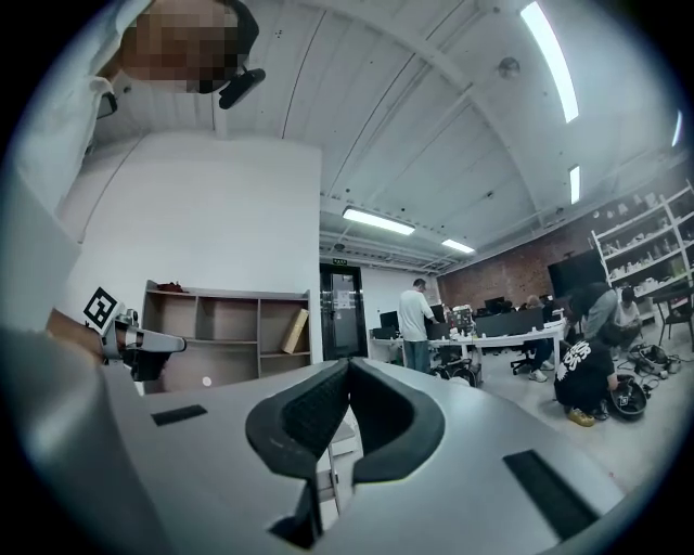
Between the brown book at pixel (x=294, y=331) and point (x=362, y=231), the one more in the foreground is the brown book at pixel (x=294, y=331).
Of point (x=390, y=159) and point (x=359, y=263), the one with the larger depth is point (x=359, y=263).
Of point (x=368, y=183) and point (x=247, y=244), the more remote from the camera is point (x=368, y=183).
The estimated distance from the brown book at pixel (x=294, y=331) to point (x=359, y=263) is 3.80 metres.
